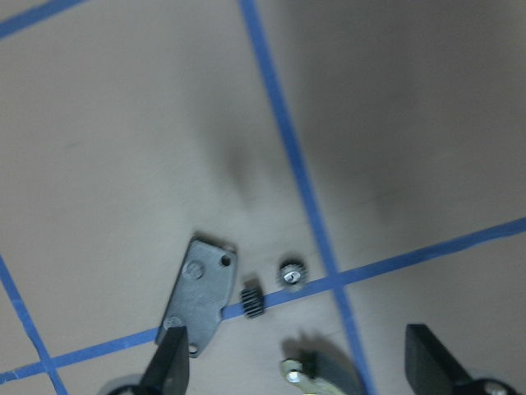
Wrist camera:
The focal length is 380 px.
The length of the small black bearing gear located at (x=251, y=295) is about 0.9 inches.
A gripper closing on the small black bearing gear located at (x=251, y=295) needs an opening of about 0.6 inches.
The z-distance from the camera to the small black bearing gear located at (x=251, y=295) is 10.9 inches.
